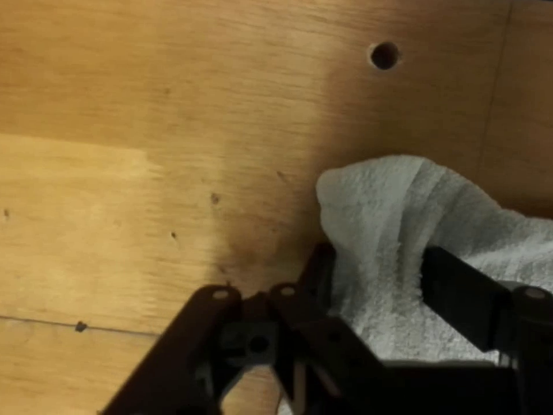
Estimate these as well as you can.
the surface at 288,395 or the surface at 86,120 nearer to camera

The surface at 288,395.

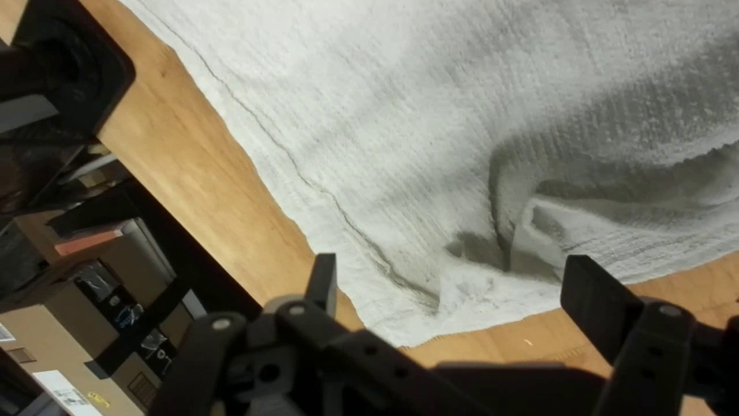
the surface at 132,167 or the surface at 275,75 nearer to camera

The surface at 275,75.

